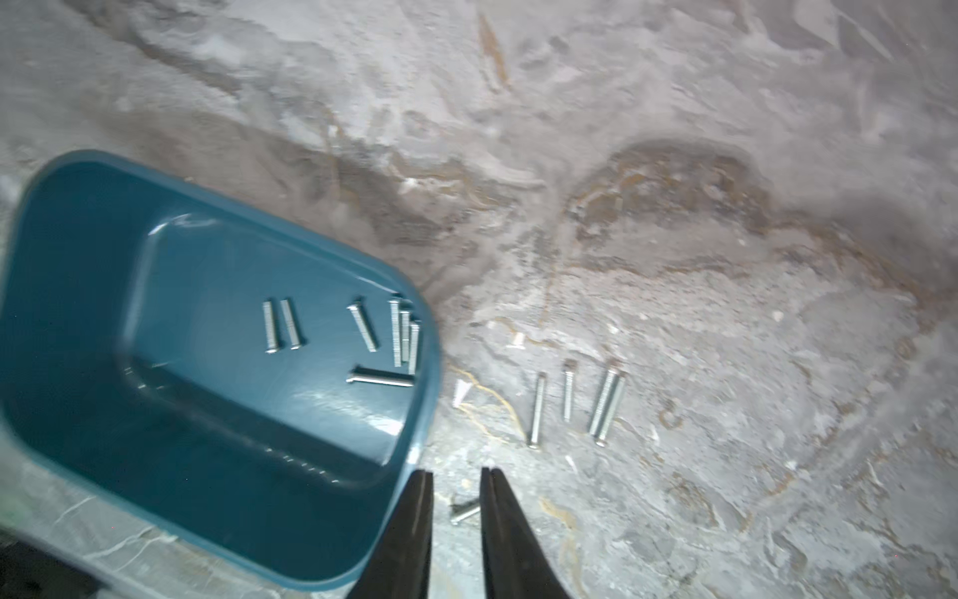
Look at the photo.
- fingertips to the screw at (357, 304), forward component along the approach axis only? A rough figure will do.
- approximately 14 centimetres
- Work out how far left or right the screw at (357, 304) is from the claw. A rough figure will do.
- left 7 centimetres
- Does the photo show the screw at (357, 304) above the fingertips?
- yes
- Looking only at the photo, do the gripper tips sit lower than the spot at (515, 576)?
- no
